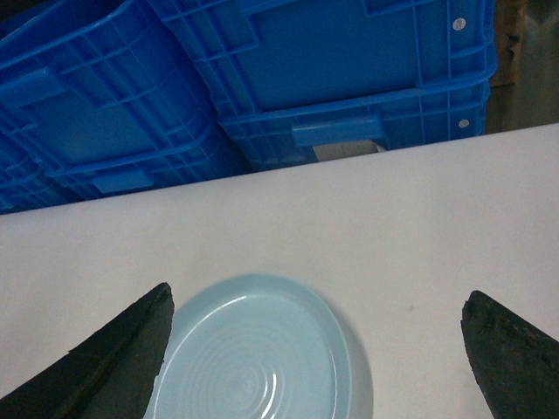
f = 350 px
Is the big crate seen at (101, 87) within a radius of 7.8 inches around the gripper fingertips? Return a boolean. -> False
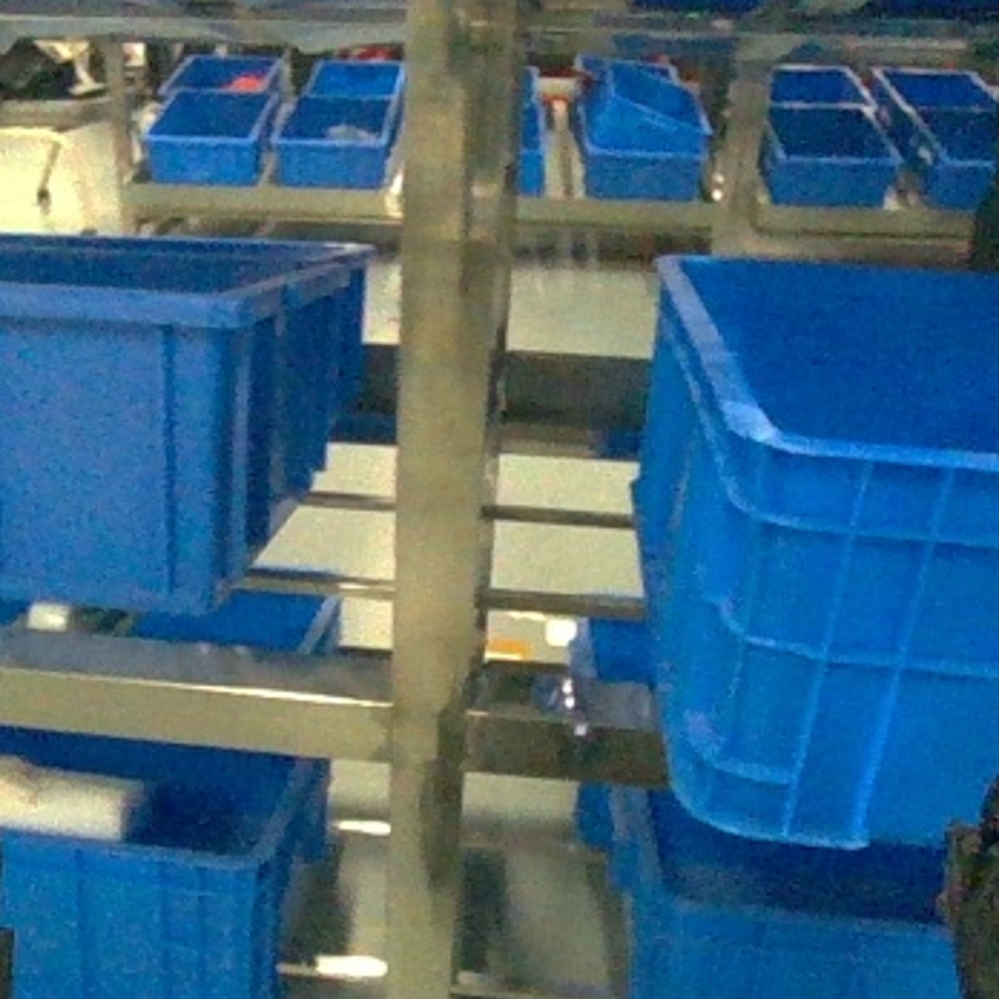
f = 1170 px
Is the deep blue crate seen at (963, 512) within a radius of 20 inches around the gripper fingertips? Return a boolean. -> True
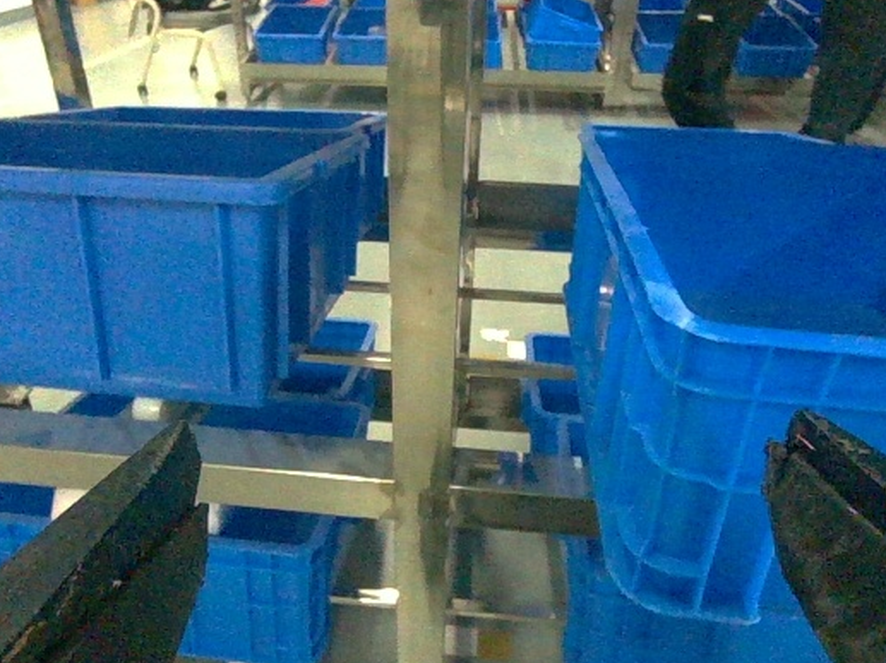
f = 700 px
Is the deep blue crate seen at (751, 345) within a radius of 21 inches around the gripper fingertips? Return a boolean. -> True
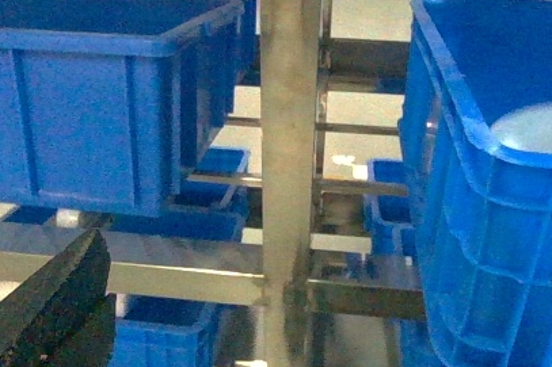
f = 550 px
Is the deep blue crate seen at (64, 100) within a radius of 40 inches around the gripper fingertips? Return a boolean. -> True
